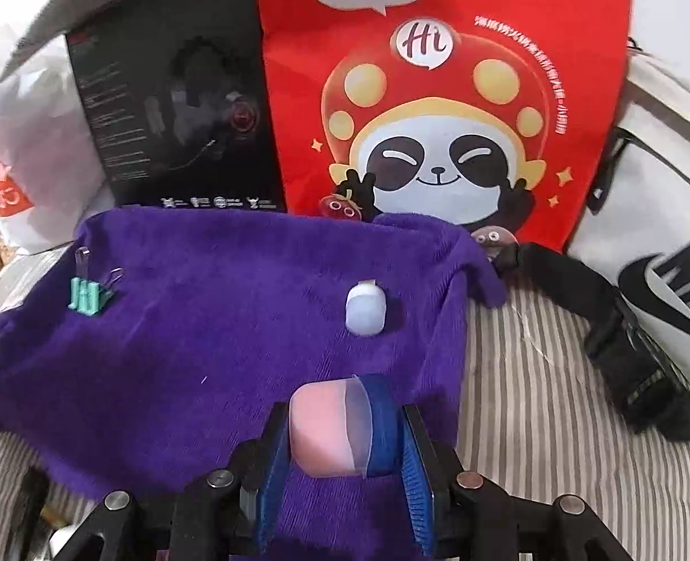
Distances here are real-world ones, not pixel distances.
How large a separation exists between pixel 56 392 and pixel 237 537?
0.22 m

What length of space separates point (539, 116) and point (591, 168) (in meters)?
0.06

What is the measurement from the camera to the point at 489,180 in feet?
0.70

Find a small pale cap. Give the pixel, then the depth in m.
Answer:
(365, 308), 0.194 m

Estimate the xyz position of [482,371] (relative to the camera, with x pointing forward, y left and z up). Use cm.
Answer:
(18.9, -8.1, -5.2)

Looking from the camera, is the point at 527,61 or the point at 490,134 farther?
the point at 490,134

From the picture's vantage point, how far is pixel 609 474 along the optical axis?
0.13m

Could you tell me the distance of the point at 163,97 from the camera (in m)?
0.23

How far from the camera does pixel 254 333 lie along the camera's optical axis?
0.21 metres

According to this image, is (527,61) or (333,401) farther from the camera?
(527,61)

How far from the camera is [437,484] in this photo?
0.07 metres

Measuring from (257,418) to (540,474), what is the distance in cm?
15.5

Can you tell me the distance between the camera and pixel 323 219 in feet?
0.77

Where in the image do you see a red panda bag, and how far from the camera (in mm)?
[440, 88], 182 mm

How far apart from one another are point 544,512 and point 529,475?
0.349 ft

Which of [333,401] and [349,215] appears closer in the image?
[333,401]

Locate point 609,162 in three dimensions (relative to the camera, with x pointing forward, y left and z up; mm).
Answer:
(180, -181, 89)

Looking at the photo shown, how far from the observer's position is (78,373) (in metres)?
0.19

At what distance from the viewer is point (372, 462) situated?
9.9 centimetres
